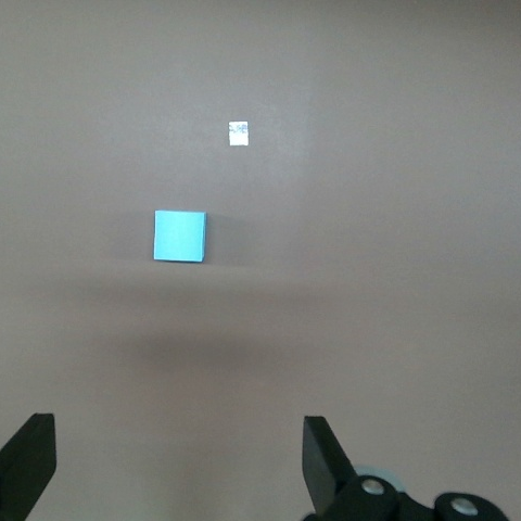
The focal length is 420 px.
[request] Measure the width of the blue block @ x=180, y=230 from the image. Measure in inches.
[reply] 2.5 inches.
